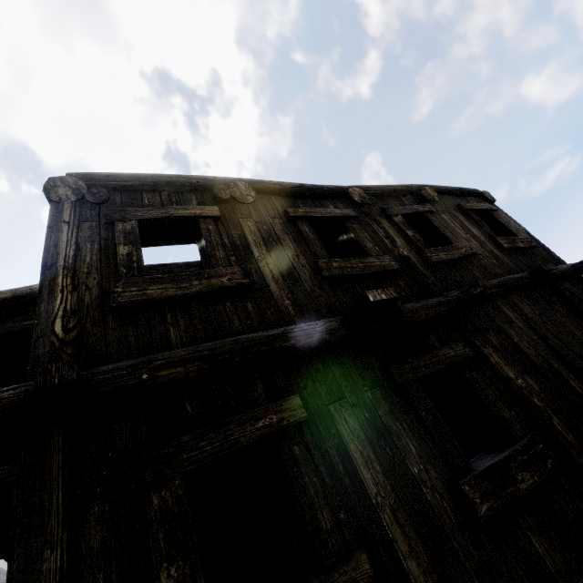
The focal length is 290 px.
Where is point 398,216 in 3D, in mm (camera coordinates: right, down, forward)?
(2008, -1410, 5469)

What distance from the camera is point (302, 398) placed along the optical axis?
2.66 meters

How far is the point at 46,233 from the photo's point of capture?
9.73 ft

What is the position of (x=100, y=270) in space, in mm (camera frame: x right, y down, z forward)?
(-1887, -212, 2883)

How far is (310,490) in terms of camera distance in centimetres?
216

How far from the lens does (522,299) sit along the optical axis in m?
4.90

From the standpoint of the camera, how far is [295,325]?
3041 millimetres

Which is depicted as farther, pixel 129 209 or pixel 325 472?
pixel 129 209

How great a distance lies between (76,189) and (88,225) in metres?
0.59

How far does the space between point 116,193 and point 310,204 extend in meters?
2.87

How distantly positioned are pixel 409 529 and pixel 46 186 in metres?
4.89

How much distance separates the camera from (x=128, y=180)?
3.78 m

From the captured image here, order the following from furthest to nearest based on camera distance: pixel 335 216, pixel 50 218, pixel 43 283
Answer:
1. pixel 335 216
2. pixel 50 218
3. pixel 43 283

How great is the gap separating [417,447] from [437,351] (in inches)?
46.9

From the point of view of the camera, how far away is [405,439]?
2.71 m

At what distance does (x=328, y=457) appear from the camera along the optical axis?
240cm

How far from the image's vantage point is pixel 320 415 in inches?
103

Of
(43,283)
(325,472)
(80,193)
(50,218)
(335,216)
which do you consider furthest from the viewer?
(335,216)

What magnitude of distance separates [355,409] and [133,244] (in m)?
2.86

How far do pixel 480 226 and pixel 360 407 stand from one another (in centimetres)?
555

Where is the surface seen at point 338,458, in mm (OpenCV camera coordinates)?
(389, 1388, 2420)

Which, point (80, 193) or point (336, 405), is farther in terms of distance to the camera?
point (80, 193)

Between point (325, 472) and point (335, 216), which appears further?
point (335, 216)
